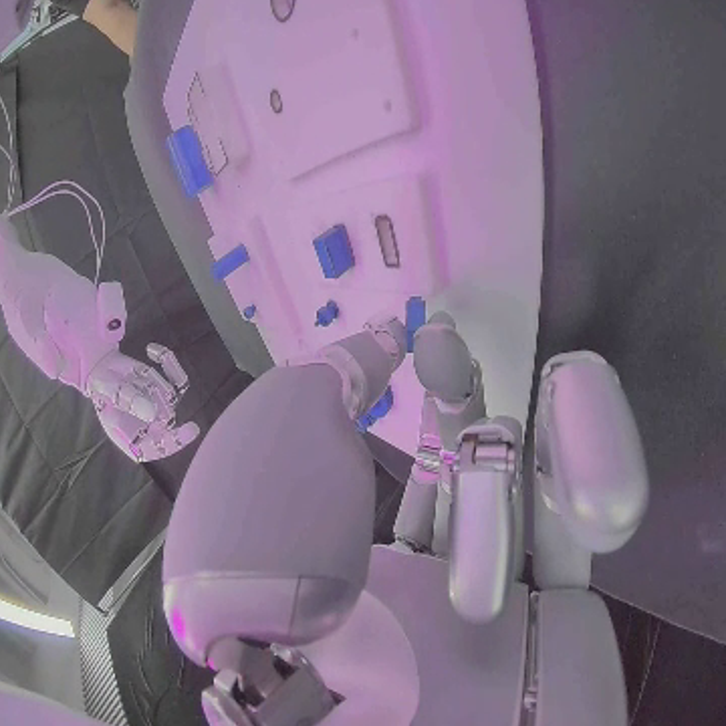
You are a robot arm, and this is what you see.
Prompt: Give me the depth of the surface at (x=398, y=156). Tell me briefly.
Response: The surface at (x=398, y=156) is at a depth of 118 mm.

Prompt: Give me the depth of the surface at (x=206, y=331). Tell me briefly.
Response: The surface at (x=206, y=331) is at a depth of 1224 mm.

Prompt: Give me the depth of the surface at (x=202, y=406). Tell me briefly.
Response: The surface at (x=202, y=406) is at a depth of 1302 mm.

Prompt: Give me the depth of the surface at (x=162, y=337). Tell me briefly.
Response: The surface at (x=162, y=337) is at a depth of 1014 mm.

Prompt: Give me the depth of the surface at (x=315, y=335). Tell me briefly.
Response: The surface at (x=315, y=335) is at a depth of 282 mm.

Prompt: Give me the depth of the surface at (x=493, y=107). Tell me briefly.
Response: The surface at (x=493, y=107) is at a depth of 80 mm.

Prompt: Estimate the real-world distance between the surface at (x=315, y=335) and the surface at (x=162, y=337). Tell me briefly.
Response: From the surface at (x=315, y=335) to the surface at (x=162, y=337) it is 1101 mm.

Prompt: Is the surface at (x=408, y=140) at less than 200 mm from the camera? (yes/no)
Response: Yes.

